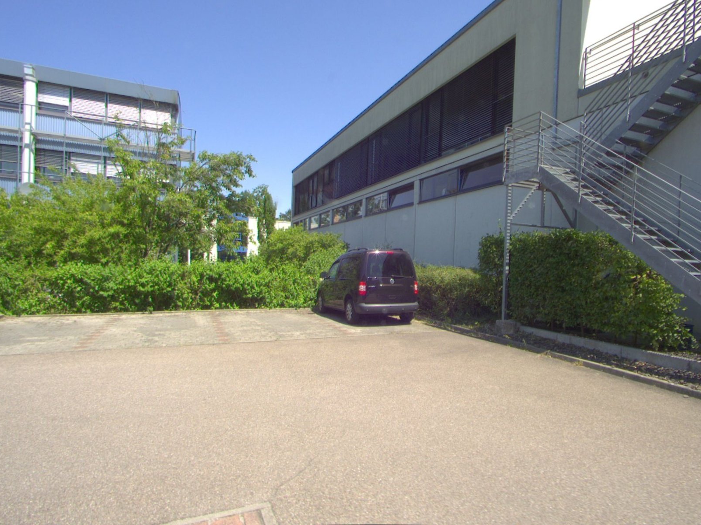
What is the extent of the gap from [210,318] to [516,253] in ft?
25.9

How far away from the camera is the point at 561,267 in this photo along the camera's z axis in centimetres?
765

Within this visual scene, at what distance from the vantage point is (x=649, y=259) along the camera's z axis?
623cm

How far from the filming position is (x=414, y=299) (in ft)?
35.2

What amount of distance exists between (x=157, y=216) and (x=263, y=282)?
3827 mm

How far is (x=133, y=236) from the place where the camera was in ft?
46.8

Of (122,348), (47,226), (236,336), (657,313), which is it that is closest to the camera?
(657,313)

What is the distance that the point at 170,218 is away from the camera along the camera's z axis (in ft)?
49.1

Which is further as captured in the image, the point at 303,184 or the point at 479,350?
the point at 303,184

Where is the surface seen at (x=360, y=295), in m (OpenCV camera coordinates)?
(0.26, 0.79, 10.43)

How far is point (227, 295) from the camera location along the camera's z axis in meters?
13.4

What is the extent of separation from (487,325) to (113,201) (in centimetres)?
1144

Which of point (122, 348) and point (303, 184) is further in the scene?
point (303, 184)

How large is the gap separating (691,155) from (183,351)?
9821 millimetres

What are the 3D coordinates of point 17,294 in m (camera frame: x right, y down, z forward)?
(-8.51, 0.79, 11.44)

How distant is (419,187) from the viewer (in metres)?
17.5

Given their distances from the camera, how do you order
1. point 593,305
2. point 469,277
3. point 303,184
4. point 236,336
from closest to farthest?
point 593,305
point 236,336
point 469,277
point 303,184

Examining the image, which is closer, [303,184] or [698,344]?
[698,344]

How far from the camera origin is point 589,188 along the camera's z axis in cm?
832

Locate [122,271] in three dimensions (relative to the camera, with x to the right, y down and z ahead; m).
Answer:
(-6.37, 0.25, 12.36)

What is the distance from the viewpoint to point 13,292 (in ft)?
38.2

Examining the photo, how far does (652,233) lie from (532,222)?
437cm

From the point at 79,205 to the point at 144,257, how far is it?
9.26 ft
